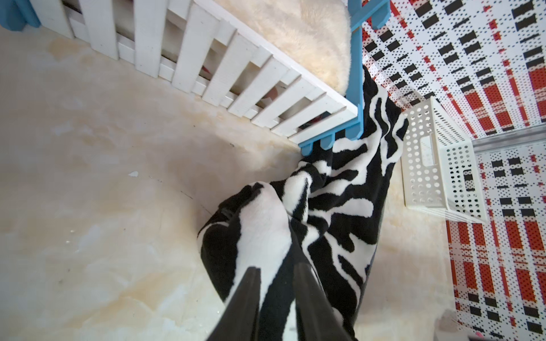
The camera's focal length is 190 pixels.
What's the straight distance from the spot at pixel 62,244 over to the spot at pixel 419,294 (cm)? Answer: approx. 59.5 centimetres
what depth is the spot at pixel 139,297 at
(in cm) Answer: approx. 15.8 centimetres
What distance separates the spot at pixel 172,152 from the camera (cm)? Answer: approx. 19.0 centimetres
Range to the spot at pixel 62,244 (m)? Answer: approx. 0.139 metres
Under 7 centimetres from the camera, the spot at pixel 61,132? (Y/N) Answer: N
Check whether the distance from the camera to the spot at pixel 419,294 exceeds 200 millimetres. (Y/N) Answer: Y
